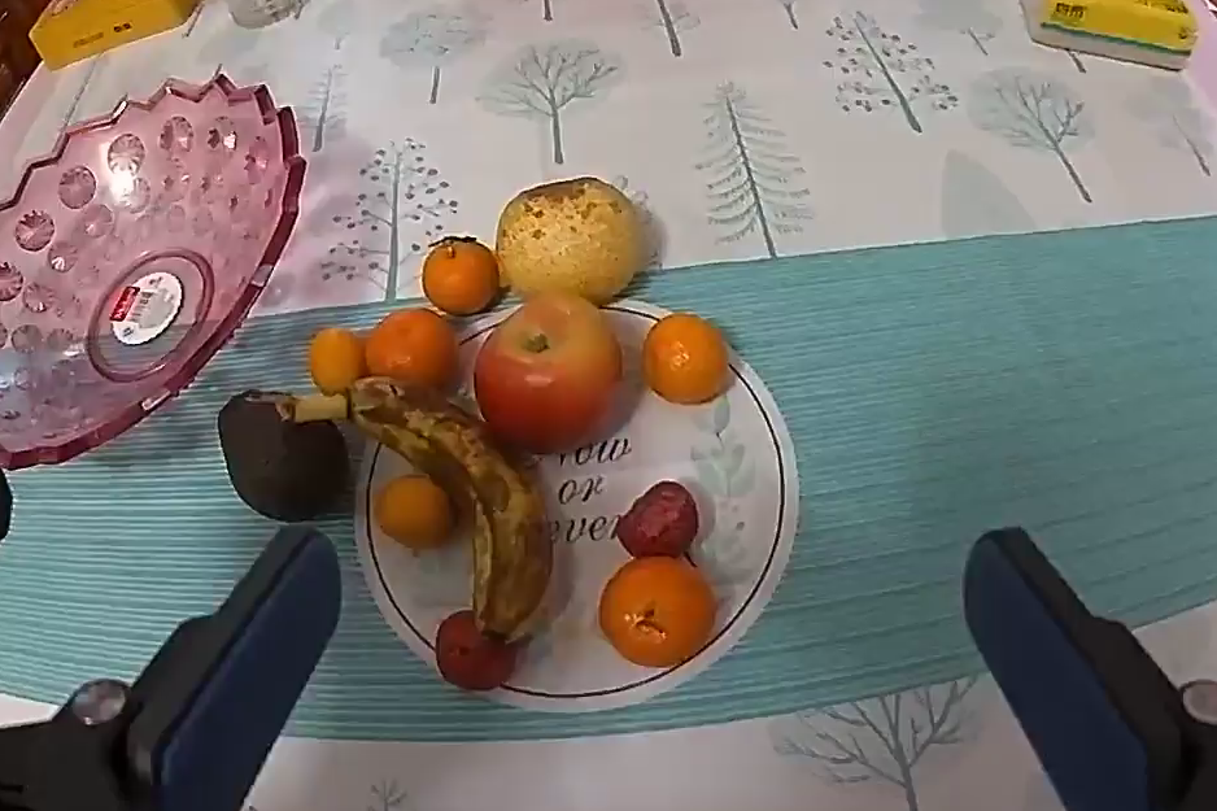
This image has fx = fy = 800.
Centring the pink plastic bowl at 126,254 horizontally in the photo means moving it to the right.
Measured against the red apple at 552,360, the pink plastic bowl at 126,254 falls to the left in the image.
